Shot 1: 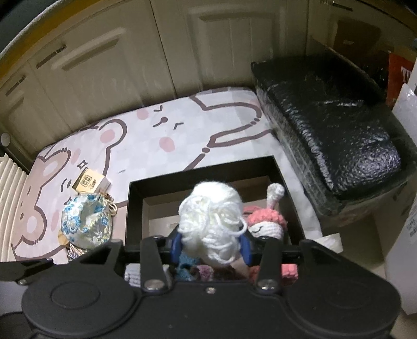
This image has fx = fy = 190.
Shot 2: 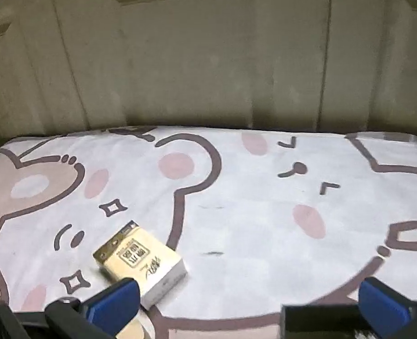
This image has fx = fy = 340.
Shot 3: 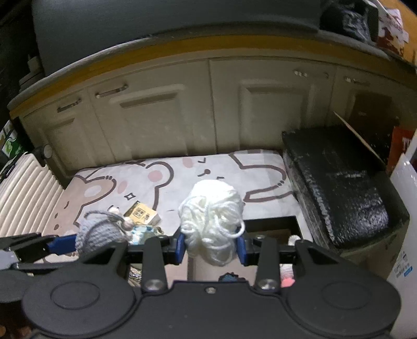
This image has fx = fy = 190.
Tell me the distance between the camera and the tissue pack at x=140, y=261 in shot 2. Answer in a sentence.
It's about 29.3 cm away.

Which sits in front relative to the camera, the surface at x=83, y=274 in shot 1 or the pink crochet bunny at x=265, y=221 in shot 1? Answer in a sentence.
The surface at x=83, y=274 in shot 1 is the nearer one.

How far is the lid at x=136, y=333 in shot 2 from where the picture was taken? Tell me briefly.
Looks like 25.5 cm.

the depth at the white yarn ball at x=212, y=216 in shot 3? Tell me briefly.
Maybe 12.1 cm.

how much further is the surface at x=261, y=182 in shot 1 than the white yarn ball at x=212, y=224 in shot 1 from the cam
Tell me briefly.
Roughly 16.8 cm farther from the camera.

